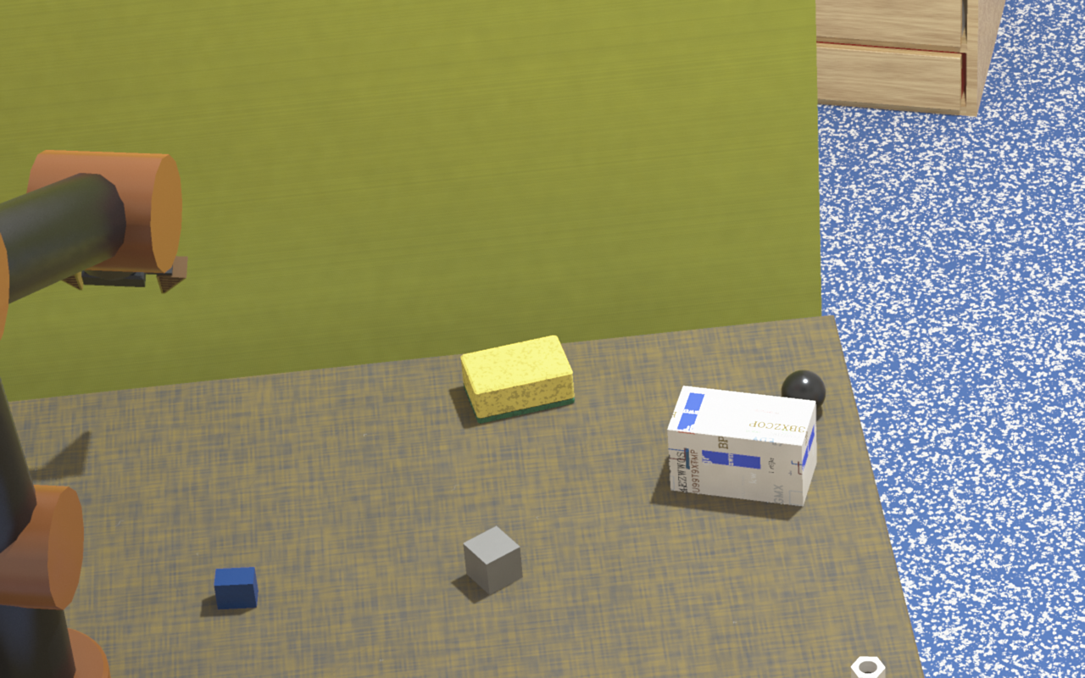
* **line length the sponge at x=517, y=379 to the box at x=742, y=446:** 0.26 m.
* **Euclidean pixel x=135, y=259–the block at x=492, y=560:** 0.42 m.
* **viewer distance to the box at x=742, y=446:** 3.19 m.
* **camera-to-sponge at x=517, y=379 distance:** 3.33 m.
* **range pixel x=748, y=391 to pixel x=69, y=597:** 0.73 m.
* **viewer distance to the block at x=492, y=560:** 3.13 m.
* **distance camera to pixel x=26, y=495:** 2.89 m.
